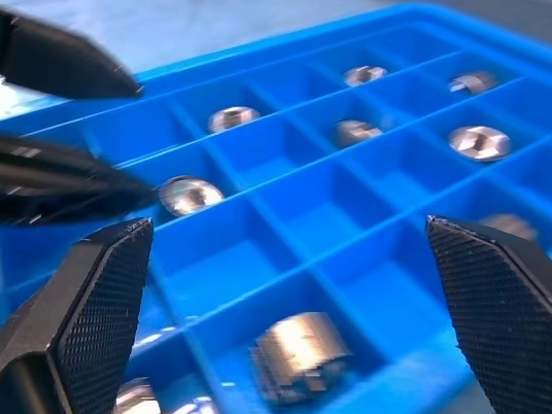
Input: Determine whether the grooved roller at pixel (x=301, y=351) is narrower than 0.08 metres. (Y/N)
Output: Y.
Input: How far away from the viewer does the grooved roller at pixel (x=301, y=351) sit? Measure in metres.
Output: ~0.148 metres.
